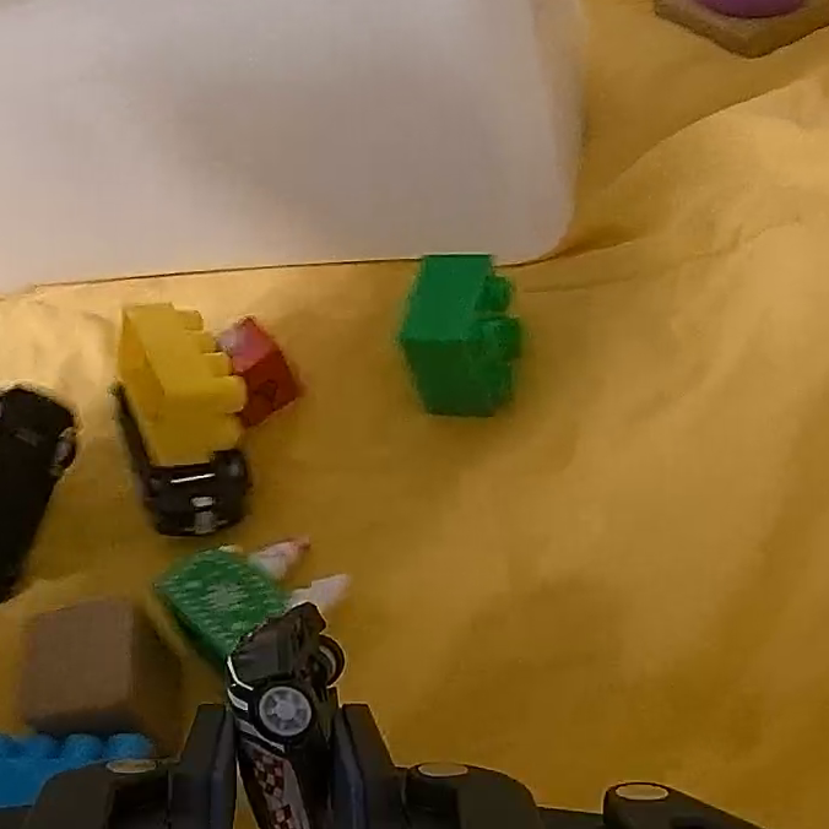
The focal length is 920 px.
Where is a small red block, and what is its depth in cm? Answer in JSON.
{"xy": [254, 352], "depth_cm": 25.8}
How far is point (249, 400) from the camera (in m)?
0.261
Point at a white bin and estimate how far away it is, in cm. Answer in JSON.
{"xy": [267, 15], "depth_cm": 20.9}
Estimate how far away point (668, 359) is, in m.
0.223
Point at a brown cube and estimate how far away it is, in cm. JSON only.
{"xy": [97, 667], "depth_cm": 20.4}
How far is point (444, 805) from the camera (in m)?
0.096
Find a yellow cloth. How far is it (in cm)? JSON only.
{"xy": [806, 535], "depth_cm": 18.3}
